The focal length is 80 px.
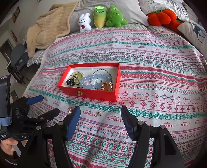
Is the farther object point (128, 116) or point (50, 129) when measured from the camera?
point (128, 116)

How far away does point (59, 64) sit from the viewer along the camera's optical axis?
37.8 centimetres

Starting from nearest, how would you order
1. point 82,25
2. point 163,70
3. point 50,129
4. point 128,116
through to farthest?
point 50,129 < point 128,116 < point 163,70 < point 82,25

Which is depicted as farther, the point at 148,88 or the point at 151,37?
the point at 151,37

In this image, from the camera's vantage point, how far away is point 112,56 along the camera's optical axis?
28.9 centimetres

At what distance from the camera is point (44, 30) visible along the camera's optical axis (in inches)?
24.45

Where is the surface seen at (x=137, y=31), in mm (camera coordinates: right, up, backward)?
(195, 301, -321)

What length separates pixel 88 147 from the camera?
0.16 metres

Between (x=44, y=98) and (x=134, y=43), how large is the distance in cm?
47.0

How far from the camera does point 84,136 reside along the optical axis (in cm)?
17.5

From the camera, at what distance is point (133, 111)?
0.18 metres

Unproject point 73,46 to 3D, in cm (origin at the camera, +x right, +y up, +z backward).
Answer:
(-17.4, 25.5, -43.0)

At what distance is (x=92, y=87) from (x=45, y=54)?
760 millimetres

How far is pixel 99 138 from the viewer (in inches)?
6.57

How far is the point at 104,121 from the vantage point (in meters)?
0.19

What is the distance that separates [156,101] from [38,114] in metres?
0.42

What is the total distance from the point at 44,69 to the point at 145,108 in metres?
0.55

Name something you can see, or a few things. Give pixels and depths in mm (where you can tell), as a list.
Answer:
- gold ring [107,86]
- black hair clip [70,82]: 224 mm
- orange pumpkin cushion [160,17]
- red box [93,95]: 207 mm
- beige blanket [50,29]: 621 mm
- chair [16,58]
